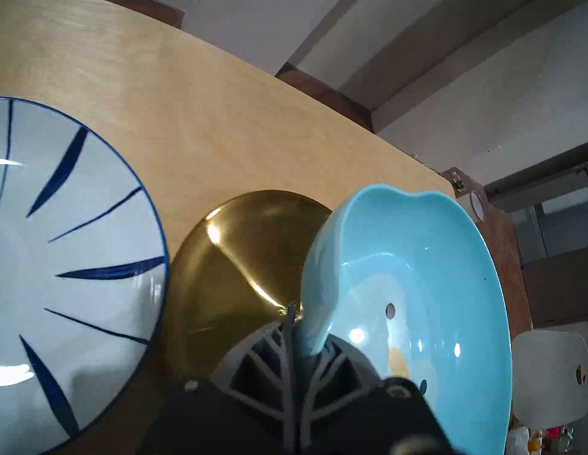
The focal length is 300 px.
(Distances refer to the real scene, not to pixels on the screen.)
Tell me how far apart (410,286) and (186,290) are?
0.159 meters

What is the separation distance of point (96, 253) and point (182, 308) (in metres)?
0.065

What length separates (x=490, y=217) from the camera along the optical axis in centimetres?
293.6

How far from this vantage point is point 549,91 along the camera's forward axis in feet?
4.987

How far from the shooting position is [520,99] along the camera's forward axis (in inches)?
63.79

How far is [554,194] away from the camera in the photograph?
9.323 ft

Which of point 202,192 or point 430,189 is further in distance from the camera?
point 430,189

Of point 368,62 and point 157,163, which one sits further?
point 368,62

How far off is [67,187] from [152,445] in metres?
0.184

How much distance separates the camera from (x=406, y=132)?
6.399ft

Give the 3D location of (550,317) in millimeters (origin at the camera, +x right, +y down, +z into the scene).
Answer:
(2843, 979, 2780)

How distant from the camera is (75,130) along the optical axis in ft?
0.553

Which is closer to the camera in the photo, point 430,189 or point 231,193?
point 231,193

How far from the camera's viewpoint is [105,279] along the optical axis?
0.175 m

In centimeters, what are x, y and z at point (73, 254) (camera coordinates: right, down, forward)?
(-13.8, 1.6, 17.2)

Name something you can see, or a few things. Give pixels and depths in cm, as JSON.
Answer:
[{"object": "gold plate", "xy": [235, 273], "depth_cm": 23.3}]

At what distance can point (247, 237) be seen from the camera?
0.245 m

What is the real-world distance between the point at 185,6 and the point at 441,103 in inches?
58.76
